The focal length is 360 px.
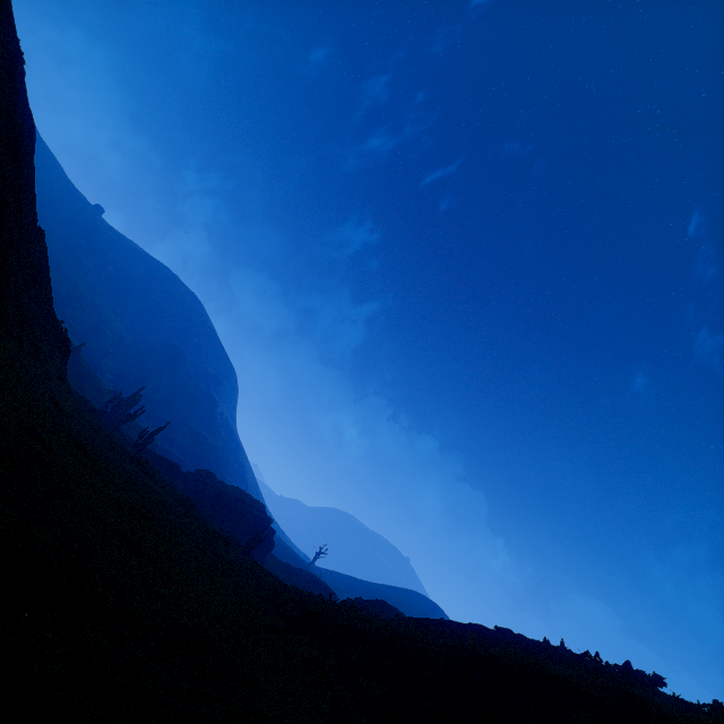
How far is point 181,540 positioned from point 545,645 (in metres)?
13.4

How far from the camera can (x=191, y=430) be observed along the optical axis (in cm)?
7875

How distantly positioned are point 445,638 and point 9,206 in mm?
21036

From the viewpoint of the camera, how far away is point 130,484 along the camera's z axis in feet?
40.8

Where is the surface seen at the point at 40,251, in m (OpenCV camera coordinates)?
(-14.45, -4.95, 16.25)

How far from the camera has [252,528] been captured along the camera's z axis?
4488 centimetres

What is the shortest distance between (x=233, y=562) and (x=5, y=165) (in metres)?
16.1

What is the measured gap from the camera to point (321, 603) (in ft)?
41.3

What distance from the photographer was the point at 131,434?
178ft

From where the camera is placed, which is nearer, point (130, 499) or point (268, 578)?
point (130, 499)

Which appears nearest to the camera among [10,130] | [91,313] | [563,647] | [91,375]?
[10,130]

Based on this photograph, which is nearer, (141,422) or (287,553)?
(141,422)

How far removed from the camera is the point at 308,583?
48656mm

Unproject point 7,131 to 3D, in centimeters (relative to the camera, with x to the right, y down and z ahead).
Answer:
(-1137, -738, 1160)

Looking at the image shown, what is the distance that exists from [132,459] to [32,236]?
542 inches

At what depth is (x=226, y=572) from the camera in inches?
478

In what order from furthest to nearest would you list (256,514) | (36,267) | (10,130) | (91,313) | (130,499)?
(91,313) → (256,514) → (36,267) → (10,130) → (130,499)

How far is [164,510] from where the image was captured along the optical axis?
44.3 ft

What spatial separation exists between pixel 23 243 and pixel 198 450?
232 ft

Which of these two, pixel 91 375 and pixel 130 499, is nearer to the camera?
pixel 130 499

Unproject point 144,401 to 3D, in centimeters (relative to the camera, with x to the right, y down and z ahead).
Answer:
(-4478, 803, 7444)

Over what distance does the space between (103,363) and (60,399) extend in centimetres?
6872

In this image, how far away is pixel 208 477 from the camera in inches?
1913
